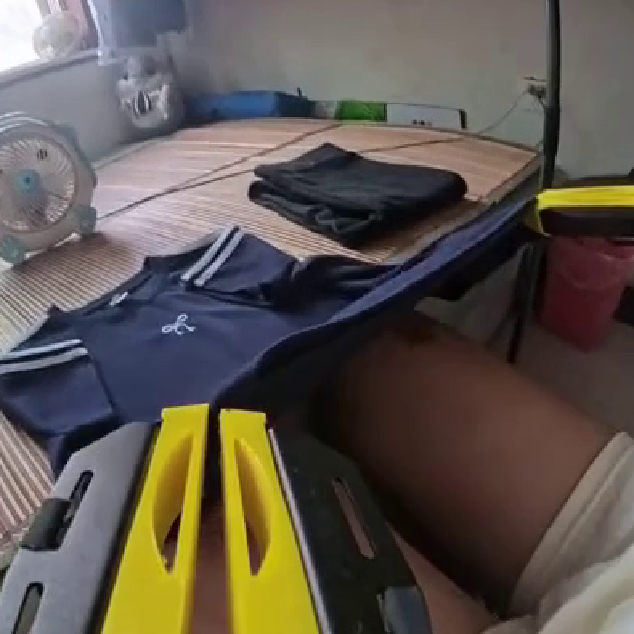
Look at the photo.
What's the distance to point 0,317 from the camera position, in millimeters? Approximately 715mm.
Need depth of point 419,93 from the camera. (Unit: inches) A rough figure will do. Approximately 68in.
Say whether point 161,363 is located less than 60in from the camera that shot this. Yep.
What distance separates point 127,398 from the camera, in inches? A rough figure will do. Approximately 20in.
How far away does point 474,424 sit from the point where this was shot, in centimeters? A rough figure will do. Approximately 39cm.
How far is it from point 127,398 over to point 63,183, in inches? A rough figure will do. Approximately 28in.
